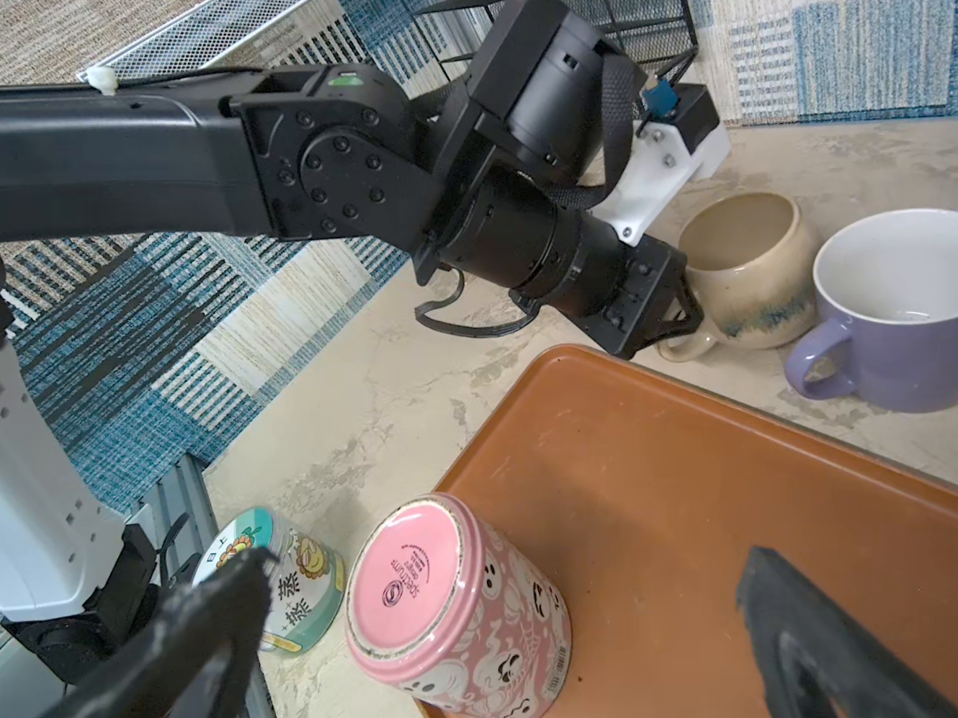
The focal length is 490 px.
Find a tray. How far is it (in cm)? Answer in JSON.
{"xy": [632, 477], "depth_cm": 35.3}
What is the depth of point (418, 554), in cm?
25.9
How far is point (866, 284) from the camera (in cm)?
31.4
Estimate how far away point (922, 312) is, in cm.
32.1
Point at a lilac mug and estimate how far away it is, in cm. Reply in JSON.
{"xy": [915, 269], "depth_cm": 30.2}
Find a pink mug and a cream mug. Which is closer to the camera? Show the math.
Pink mug: at (459, 626), depth ~ 22.3 cm
Cream mug: at (771, 263), depth ~ 30.9 cm
Compare the depths: 22.3 < 30.9
Closer to the camera: pink mug
